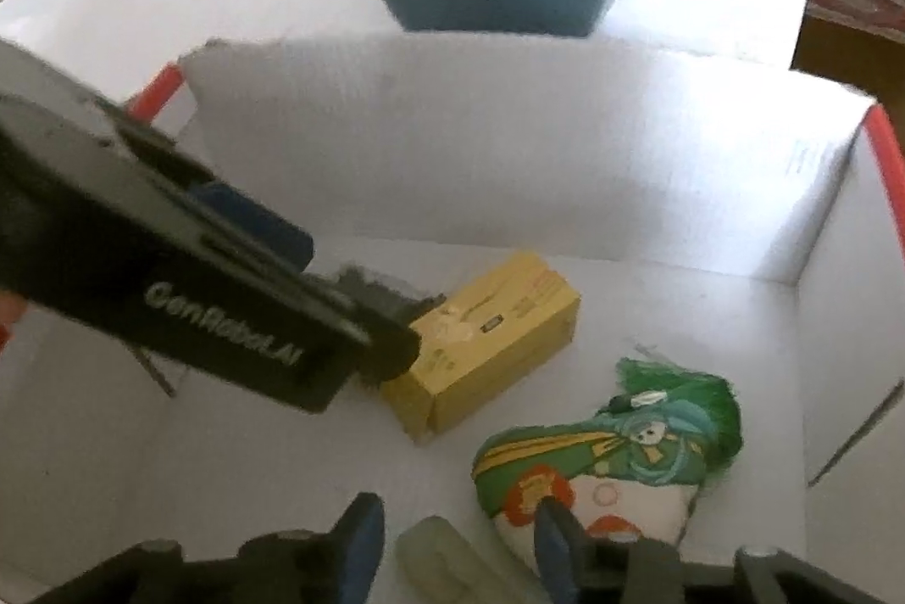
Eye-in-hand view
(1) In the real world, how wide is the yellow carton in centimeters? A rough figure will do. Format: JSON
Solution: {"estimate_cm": 4}
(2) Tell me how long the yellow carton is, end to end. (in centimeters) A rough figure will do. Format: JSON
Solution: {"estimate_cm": 8}
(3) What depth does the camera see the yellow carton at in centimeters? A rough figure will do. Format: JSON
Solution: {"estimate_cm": 23}
